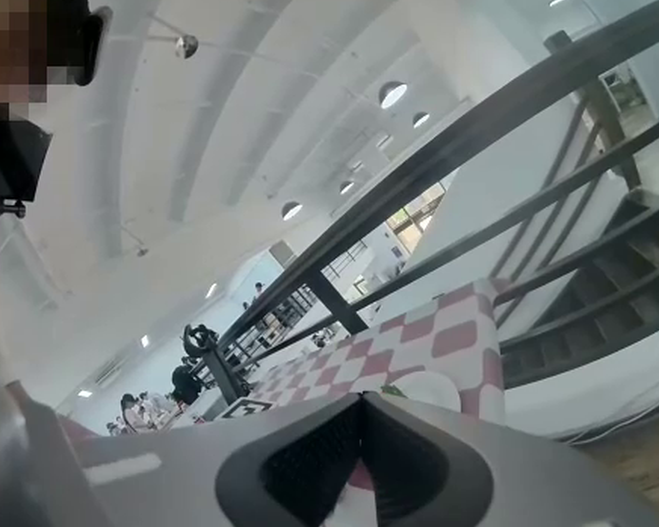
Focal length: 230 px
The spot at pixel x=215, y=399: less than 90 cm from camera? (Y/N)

N.

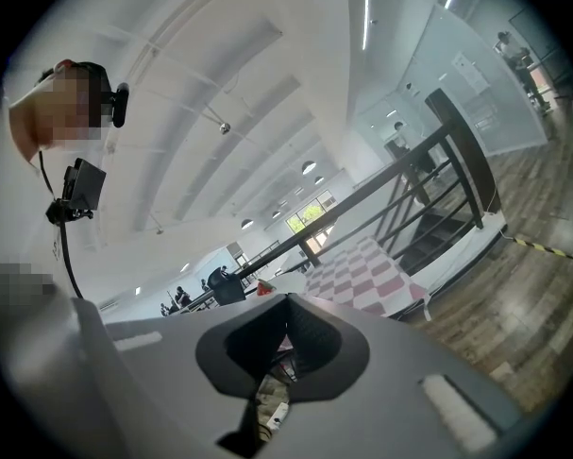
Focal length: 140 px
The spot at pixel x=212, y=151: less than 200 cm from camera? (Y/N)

N.

